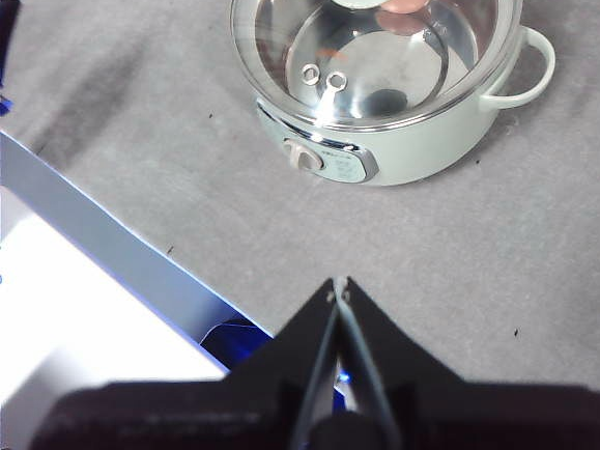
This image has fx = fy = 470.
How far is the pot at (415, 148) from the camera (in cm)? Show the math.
Physical span ≈ 24.5 cm
Edge pixels: (244, 69), (554, 69)
Span in the image = 554 − 244 = 310 px
Depth = focal length × physical span / span in the image = 470 × 24.5 / 310 = 37.1 cm
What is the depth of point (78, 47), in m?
0.603
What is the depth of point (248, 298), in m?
0.461
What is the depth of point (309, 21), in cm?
48.7
